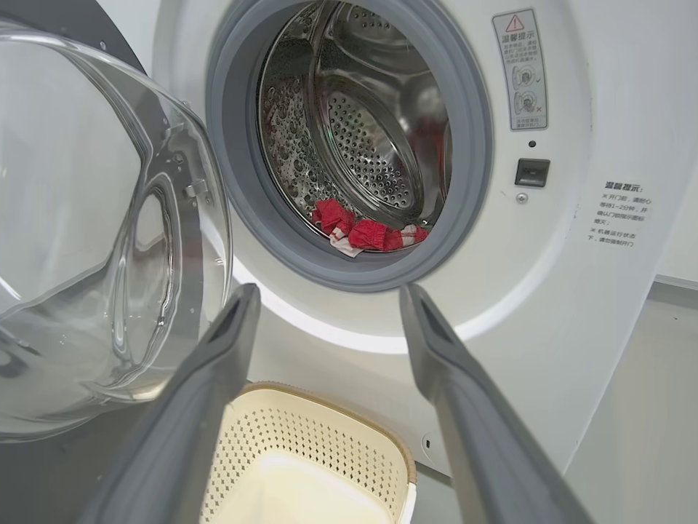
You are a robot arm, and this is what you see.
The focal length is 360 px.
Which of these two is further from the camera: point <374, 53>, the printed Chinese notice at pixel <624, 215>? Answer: point <374, 53>
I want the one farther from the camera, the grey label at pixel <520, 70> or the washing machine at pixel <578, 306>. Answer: washing machine
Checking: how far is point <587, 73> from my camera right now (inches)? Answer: 8.3
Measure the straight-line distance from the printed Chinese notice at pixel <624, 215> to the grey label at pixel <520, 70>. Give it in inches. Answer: 4.5
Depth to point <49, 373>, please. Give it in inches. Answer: 7.0
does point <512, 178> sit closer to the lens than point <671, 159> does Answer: No.
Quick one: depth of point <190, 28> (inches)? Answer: 12.9
